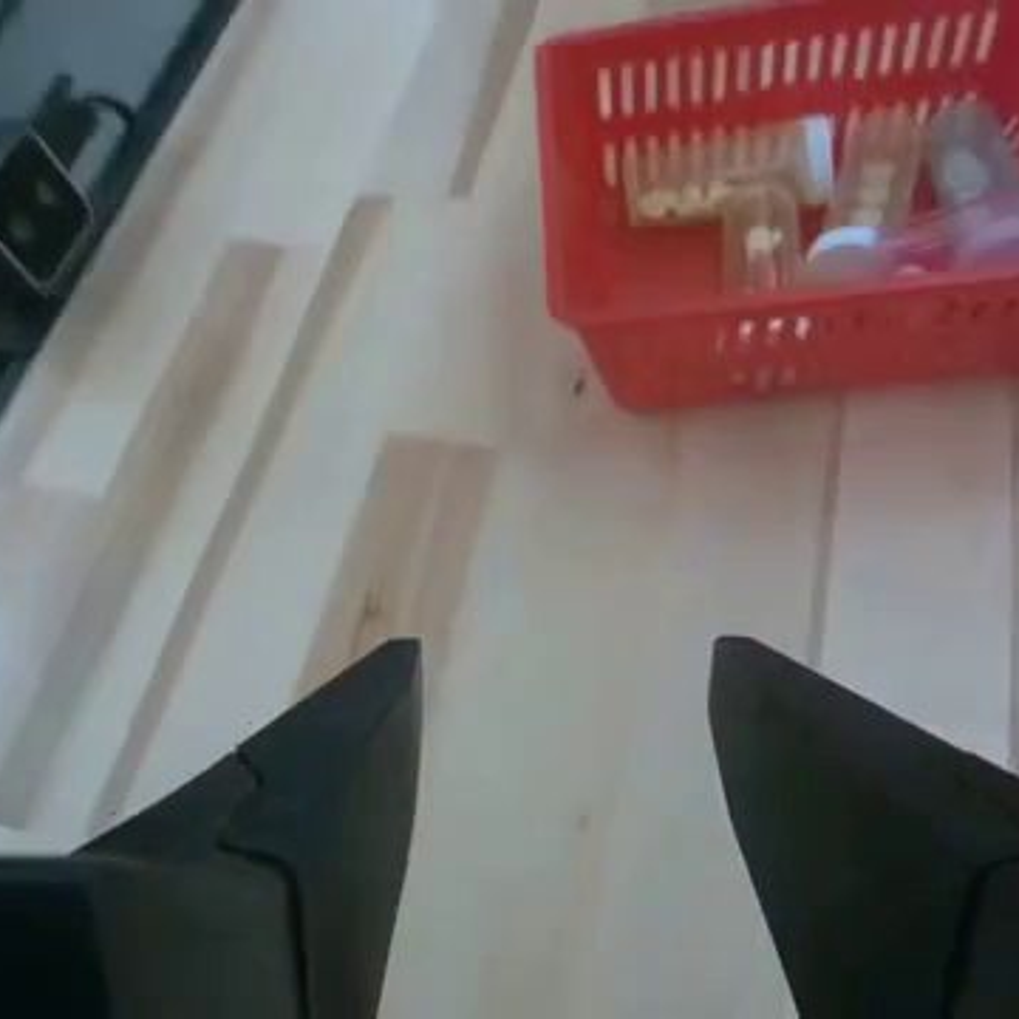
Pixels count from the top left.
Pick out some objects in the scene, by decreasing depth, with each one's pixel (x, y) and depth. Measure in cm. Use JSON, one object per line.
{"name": "clear plastic bottle", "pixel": [675, 182], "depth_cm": 30.2}
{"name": "clear plastic bottle", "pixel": [760, 227], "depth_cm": 28.8}
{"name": "clear plastic bottle", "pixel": [878, 174], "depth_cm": 28.6}

